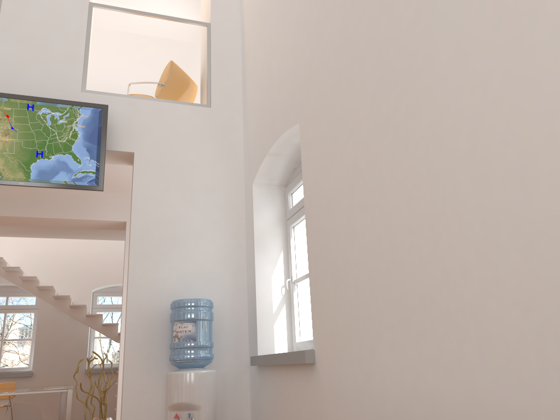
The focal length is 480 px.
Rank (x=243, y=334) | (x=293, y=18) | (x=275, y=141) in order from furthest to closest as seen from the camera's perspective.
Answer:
(x=243, y=334)
(x=275, y=141)
(x=293, y=18)

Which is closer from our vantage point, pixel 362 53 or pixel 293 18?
pixel 362 53

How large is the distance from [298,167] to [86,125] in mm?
2015

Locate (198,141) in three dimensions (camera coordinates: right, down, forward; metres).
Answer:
(-0.85, -0.71, 5.07)

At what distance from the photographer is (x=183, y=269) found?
462cm

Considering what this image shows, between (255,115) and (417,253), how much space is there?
3.08 m

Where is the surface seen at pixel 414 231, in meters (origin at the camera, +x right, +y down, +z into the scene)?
(0.59, 0.09, 2.13)

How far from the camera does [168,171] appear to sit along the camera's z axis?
4.87m

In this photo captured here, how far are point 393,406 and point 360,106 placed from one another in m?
1.55

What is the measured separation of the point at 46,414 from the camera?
9.34 meters

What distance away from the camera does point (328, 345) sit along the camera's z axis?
2905 millimetres

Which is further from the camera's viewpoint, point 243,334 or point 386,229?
point 243,334

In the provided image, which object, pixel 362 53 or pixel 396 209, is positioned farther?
pixel 362 53

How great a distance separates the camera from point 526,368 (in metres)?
1.52

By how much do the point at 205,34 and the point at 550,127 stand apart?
472 cm

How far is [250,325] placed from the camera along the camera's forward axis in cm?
459

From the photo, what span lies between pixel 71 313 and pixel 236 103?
627 centimetres

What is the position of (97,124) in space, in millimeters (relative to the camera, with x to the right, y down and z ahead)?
(-1714, -804, 4556)

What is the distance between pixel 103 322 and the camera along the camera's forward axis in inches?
476

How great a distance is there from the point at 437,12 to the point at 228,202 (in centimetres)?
324

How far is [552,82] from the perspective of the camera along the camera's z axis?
149 cm

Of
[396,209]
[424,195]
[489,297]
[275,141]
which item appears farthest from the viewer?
[275,141]

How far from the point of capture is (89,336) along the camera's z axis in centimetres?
1030
